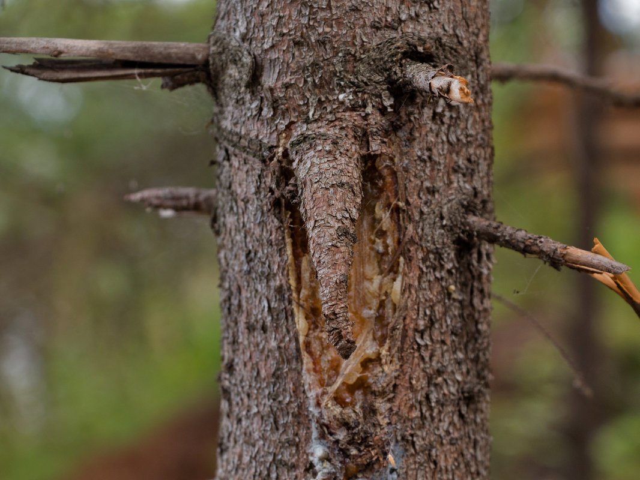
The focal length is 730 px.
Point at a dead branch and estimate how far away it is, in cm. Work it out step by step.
Location: (543, 248)
Endpoints: (467, 223), (628, 269)
Apparent size = √((628 − 467)² + (269 − 223)²) = 167 px
True size ≈ 9.0 cm
Distance = focal length × true size ÷ apparent size = 730 × 9.0 ÷ 167 = 39.3 cm
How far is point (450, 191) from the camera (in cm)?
44.0
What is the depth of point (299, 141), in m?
0.408
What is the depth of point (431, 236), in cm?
43.1
